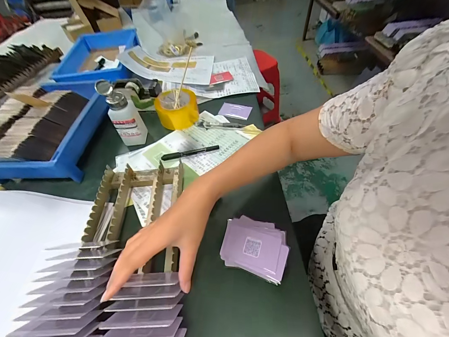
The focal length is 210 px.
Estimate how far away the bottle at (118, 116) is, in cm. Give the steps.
Edge pixels: (105, 80), (138, 145)
Physical size across the view ≈ 17.2 cm
Apparent size = sqrt((138 - 105)^2 + (145 - 80)^2) = 73 px
Depth = focal length * physical size / apparent size = 210 * 17.2 / 73 = 49.5 cm
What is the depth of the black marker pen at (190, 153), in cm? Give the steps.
Edge pixels: (160, 158), (219, 147)
Physical size across the view ≈ 14.2 cm
Apparent size = sqrt((219 - 160)^2 + (158 - 147)^2) = 60 px
Depth = focal length * physical size / apparent size = 210 * 14.2 / 60 = 49.7 cm
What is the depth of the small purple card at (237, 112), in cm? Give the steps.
Edge pixels: (220, 109), (250, 114)
Physical size across the view ≈ 8.5 cm
Apparent size = sqrt((250 - 220)^2 + (114 - 109)^2) = 30 px
Depth = focal length * physical size / apparent size = 210 * 8.5 / 30 = 59.5 cm
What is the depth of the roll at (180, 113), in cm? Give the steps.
Edge pixels: (155, 108), (198, 108)
Physical size across the view ≈ 11.6 cm
Apparent size = 198 - 155 = 43 px
Depth = focal length * physical size / apparent size = 210 * 11.6 / 43 = 56.7 cm
